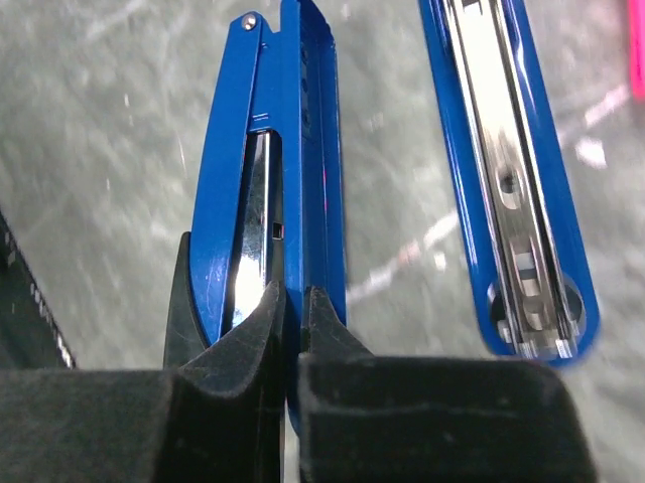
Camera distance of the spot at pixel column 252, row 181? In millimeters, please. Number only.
155
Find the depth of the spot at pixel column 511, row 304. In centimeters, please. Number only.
13
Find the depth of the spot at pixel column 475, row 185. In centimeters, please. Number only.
15
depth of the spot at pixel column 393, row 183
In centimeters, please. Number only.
17
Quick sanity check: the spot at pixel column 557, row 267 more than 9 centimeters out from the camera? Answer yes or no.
yes
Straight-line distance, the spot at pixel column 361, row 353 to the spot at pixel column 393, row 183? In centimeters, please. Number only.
10
